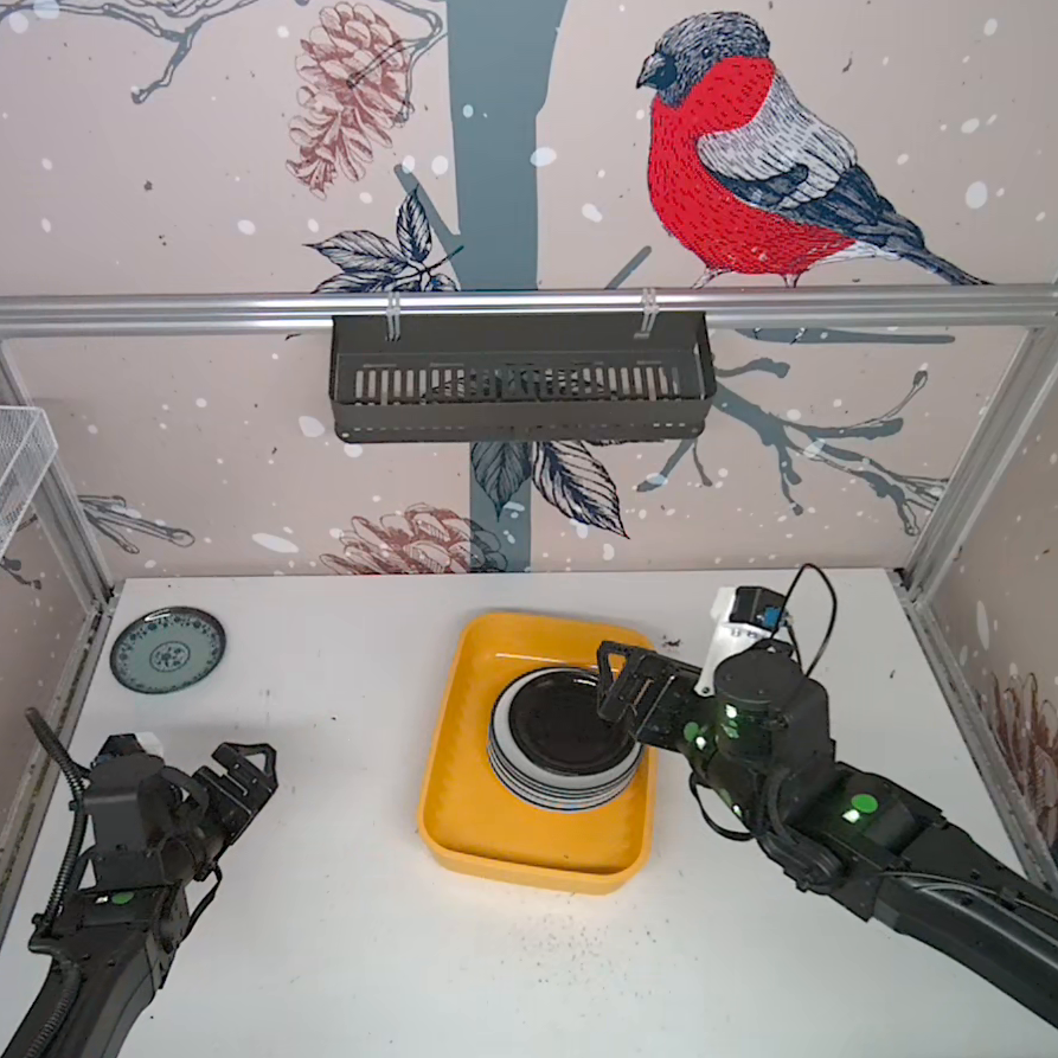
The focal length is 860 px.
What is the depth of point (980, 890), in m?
0.50
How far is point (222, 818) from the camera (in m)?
0.77
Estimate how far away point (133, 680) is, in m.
1.12
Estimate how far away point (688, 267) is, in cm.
94.1
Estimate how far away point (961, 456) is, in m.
1.11
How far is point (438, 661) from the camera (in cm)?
112.5
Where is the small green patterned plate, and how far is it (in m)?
(170, 648), 1.150 m
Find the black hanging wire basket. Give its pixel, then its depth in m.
(395, 377), 0.953 m
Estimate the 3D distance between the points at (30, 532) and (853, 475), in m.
1.09
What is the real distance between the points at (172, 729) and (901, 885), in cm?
86.8
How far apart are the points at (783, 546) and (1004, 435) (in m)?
0.29
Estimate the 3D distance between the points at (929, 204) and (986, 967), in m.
0.78
